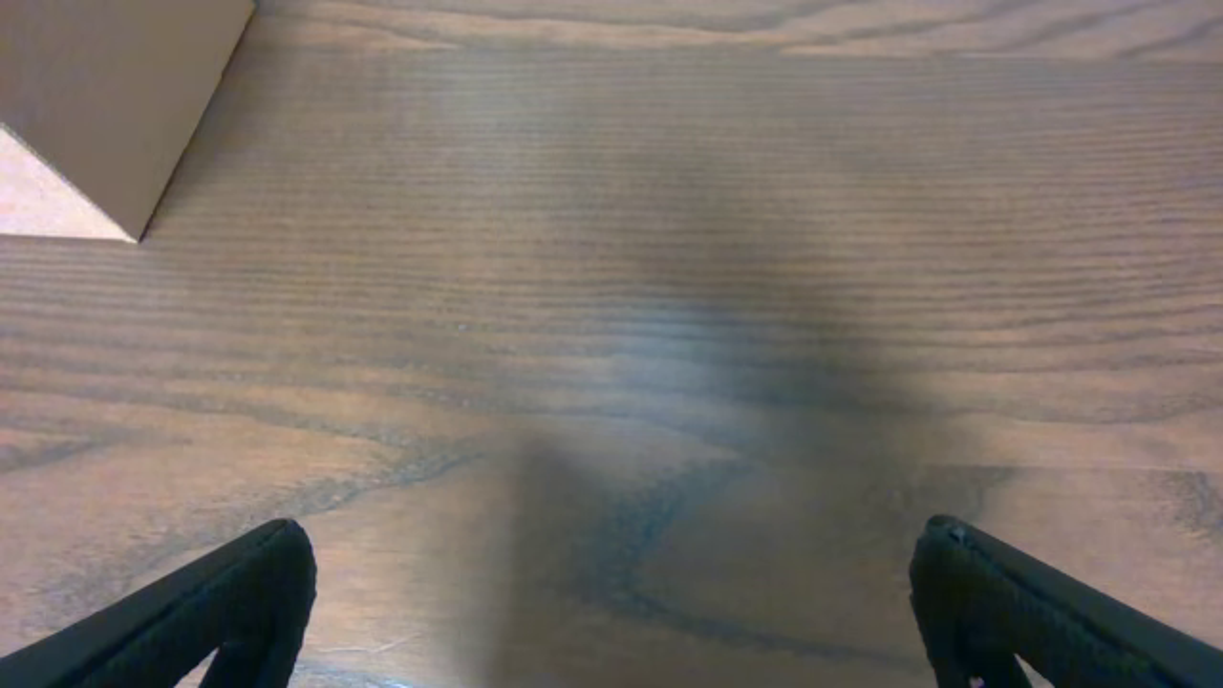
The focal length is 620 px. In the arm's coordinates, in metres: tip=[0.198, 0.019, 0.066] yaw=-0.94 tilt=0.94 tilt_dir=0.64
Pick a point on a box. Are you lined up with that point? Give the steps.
Box: at (111, 64)
Where the gripper would land, going straight down: (609, 617)
Error right in the picture ≈ -0.165 m
Error up in the picture ≈ 0.161 m
Picture right, in the arm's axes = (cos(yaw), sin(yaw)) = (cos(-0.94), sin(-0.94)) = (0.590, -0.808)
Picture up, in the arm's axes = (-sin(yaw), cos(yaw)) = (0.808, 0.590)
Move = error right × picture right + error up × picture up = -0.165 × (0.590, -0.808) + 0.161 × (0.808, 0.590) = (0.033, 0.228) m
New position = tip + move = (0.198, 0.019) + (0.033, 0.228) = (0.231, 0.247) m
Distance to move = √(0.033² + 0.228²) = 0.230 m
Lined up (within 0.02 m)? 0.230 ≥ 0.02, so no
